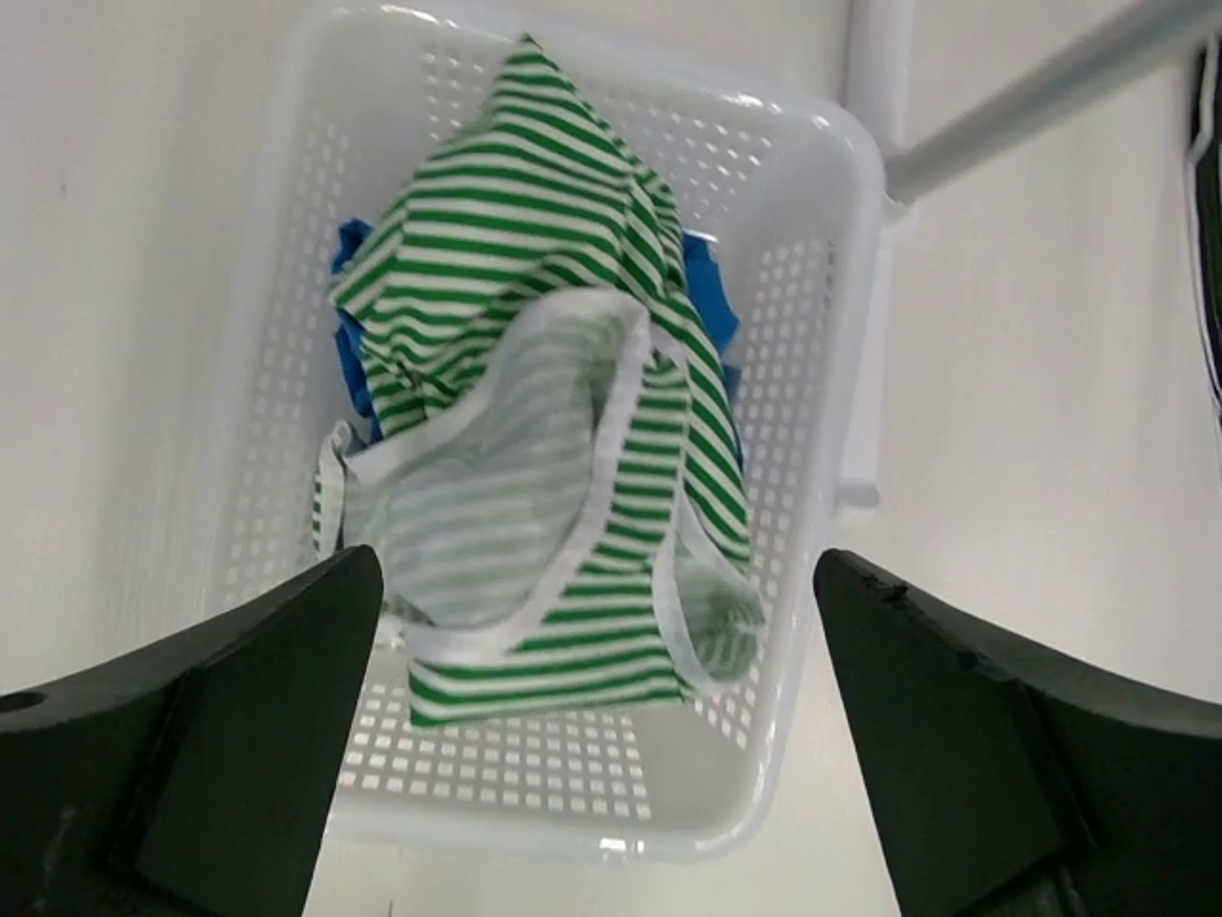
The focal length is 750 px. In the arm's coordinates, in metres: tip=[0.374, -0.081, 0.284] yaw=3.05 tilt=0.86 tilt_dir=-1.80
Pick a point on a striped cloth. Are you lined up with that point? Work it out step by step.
Striped cloth: at (548, 505)
Spot straight below the gripper: (551, 510)
Offset right in the picture ≈ -0.001 m
Offset up in the picture ≈ 0.002 m
Picture right, in the arm's axes = (cos(yaw), sin(yaw)) = (cos(3.05), sin(3.05)) = (-0.996, 0.091)
Picture up, in the arm's axes = (-sin(yaw), cos(yaw)) = (-0.091, -0.996)
Move = offset right × picture right + offset up × picture up = -0.001 × (-0.996, 0.091) + 0.002 × (-0.091, -0.996) = (0.001, -0.002) m
Target = tip + move = (0.374, -0.081) + (0.001, -0.002) = (0.375, -0.083) m
Length of the move = √(0.001² + (-0.002)²) = 0.002 m
Lined up (within 0.02 m)? 0.002 < 0.02, so yes
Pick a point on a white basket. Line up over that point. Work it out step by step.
White basket: at (774, 172)
Spot straight below the gripper: (551, 510)
Offset right in the picture ≈ 0.112 m
Offset up in the picture ≈ 0.158 m
Picture right, in the arm's axes = (cos(yaw), sin(yaw)) = (cos(3.05), sin(3.05)) = (-0.996, 0.091)
Picture up, in the arm's axes = (-sin(yaw), cos(yaw)) = (-0.091, -0.996)
Move = offset right × picture right + offset up × picture up = 0.112 × (-0.996, 0.091) + 0.158 × (-0.091, -0.996) = (-0.126, -0.147) m
Target = tip + move = (0.374, -0.081) + (-0.126, -0.147) = (0.248, -0.228) m
Length of the move = √((-0.126)² + (-0.147)²) = 0.194 m
Already lined up (within 0.02 m)? 0.194 ≥ 0.02, so no
